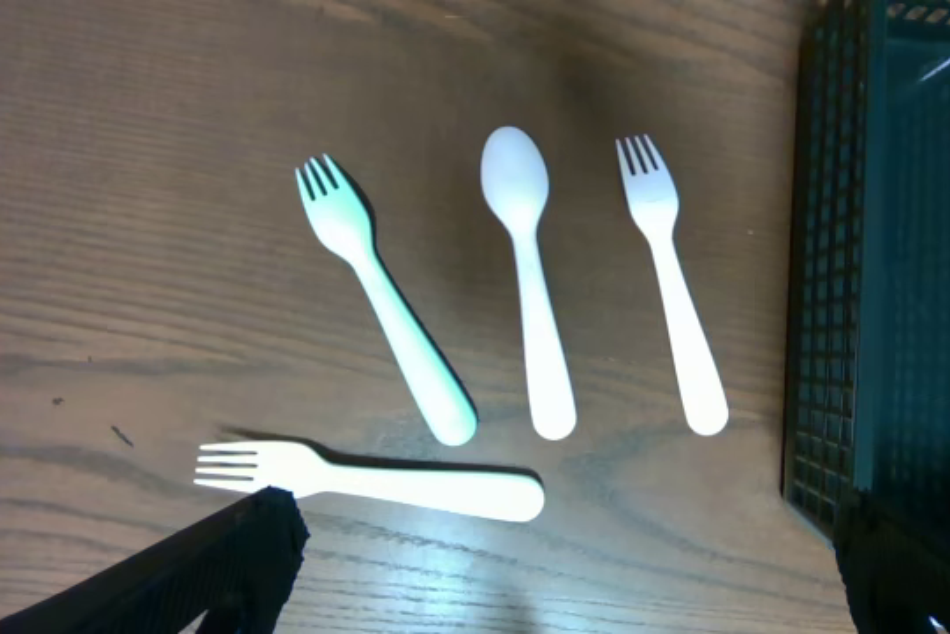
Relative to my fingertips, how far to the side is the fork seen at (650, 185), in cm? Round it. right: 5 centimeters
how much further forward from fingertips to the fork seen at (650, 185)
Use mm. 224 millimeters
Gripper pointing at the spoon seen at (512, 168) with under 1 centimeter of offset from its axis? no
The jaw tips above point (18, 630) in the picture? yes
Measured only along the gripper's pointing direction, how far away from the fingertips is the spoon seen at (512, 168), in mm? 220 millimeters
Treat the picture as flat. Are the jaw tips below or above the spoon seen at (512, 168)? below
